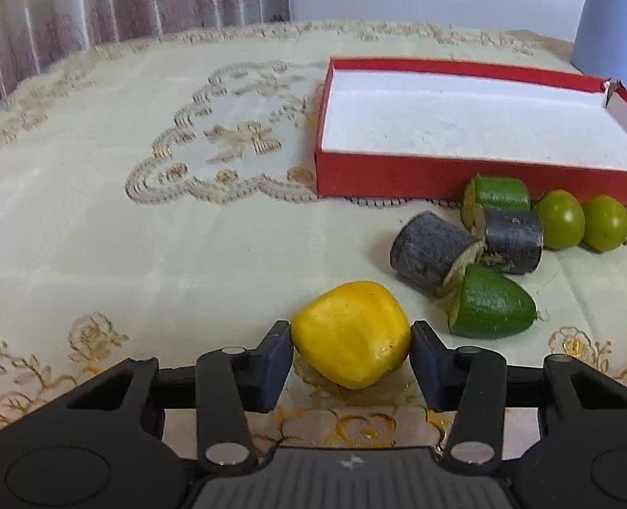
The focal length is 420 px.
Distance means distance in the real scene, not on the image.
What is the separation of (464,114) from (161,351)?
0.314 metres

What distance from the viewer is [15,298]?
0.702ft

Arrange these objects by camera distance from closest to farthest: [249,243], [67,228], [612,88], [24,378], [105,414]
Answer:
1. [105,414]
2. [24,378]
3. [249,243]
4. [67,228]
5. [612,88]

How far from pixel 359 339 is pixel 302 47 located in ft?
1.589

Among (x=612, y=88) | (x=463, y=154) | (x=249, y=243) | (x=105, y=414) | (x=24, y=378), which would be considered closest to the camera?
(x=105, y=414)

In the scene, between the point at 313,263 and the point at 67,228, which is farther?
the point at 67,228

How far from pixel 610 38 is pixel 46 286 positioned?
0.673 meters

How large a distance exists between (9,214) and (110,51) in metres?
0.459

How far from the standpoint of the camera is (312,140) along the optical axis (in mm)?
323

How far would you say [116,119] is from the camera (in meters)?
0.387

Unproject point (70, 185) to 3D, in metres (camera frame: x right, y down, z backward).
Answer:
(-0.204, -0.054, -0.304)

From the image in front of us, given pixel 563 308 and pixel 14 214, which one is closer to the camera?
pixel 563 308

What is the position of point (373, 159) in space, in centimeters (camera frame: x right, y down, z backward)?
(3.5, -5.6, -24.3)

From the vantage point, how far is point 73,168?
32.3 centimetres

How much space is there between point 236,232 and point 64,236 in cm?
12.9

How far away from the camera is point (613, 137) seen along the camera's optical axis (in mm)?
318

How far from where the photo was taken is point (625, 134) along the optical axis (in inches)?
12.75

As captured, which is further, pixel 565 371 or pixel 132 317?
pixel 132 317

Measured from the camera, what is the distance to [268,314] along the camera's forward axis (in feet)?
0.665

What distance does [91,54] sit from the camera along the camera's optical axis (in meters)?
0.608

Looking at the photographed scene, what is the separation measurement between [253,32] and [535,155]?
48.9 centimetres

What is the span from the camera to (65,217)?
272 millimetres

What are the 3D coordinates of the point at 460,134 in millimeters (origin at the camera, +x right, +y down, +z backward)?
(121, -99, -320)
